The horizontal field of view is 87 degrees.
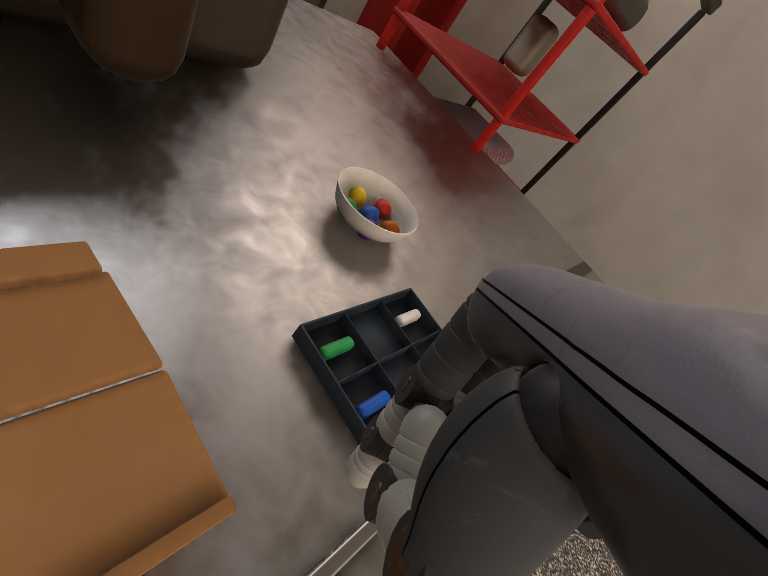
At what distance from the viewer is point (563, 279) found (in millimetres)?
95

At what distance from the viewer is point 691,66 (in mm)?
2047

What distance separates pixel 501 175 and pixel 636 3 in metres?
0.78

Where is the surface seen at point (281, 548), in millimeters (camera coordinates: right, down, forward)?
(-87, 221, 342)

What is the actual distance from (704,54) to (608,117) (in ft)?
1.55

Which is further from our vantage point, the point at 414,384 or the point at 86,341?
the point at 86,341

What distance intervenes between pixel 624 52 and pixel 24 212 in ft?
5.72

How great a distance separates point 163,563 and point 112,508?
0.11 meters

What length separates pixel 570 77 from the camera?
239.7cm

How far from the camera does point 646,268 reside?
7.679ft

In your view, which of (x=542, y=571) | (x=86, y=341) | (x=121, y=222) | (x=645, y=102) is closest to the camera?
(x=86, y=341)

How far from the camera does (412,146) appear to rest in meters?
1.07

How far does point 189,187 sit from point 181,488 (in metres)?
0.41

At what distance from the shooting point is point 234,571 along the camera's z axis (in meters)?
0.32

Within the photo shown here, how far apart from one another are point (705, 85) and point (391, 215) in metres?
2.23

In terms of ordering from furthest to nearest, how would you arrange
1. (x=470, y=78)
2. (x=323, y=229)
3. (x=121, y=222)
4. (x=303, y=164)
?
(x=470, y=78) → (x=303, y=164) → (x=323, y=229) → (x=121, y=222)

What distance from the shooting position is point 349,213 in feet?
2.09

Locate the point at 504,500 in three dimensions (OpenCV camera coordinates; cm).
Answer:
(2.1, 3.7, 7.0)

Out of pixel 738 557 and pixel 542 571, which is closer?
pixel 738 557

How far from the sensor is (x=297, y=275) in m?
0.55

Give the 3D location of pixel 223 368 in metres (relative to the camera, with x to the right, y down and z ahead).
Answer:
(-0.164, 0.082, 0.411)

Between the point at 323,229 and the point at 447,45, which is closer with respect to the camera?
the point at 323,229

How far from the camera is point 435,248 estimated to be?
803mm
